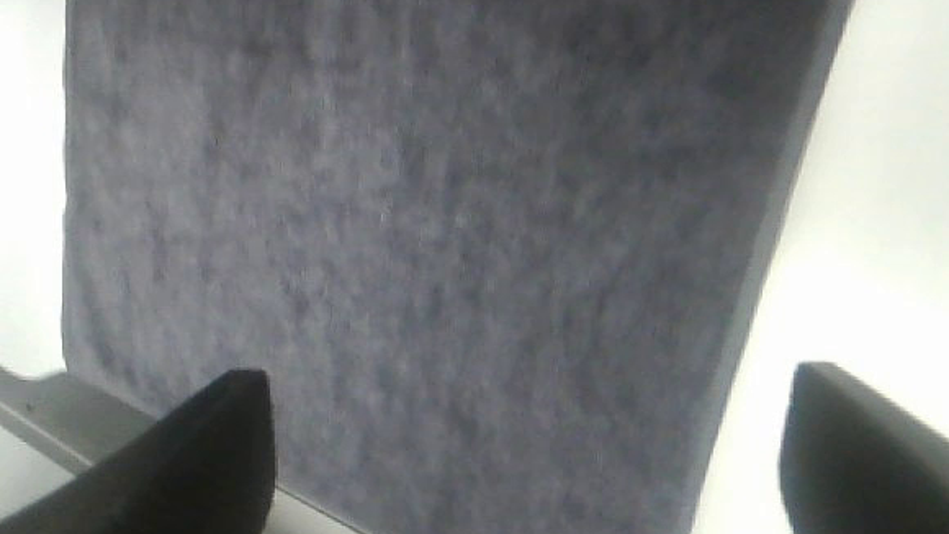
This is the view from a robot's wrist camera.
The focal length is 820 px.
**Question:** Where is the towel @ x=427, y=174 left-right relative to the gripper fingers, and how far, in cm?
**Answer:** 3.1 cm to the left

**Question:** Checking: how far is the towel @ x=427, y=174 from my camera right now, in cm?
**Answer:** 29.1 cm

